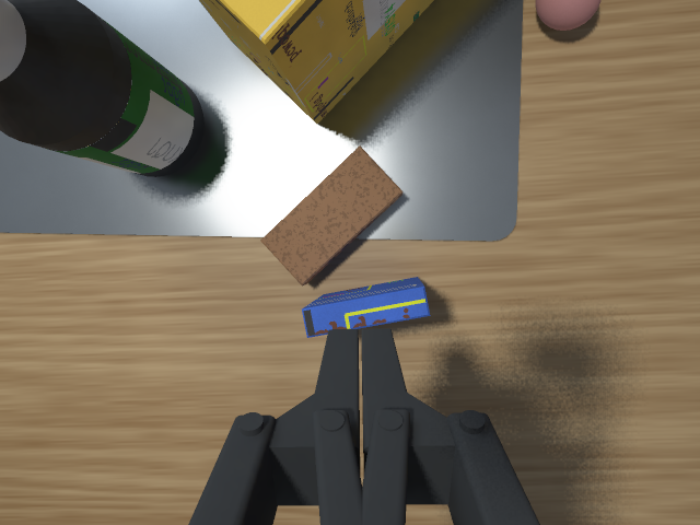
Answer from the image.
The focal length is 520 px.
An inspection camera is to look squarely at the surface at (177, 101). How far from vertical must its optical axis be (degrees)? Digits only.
90
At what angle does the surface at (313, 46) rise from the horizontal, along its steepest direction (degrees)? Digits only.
90
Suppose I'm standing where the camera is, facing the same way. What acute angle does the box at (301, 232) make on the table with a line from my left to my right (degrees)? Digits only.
43
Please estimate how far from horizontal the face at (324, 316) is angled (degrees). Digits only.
0
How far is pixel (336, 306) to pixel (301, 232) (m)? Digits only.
0.064
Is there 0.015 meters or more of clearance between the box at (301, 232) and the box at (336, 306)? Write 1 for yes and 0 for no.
0
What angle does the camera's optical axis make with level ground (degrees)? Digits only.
85
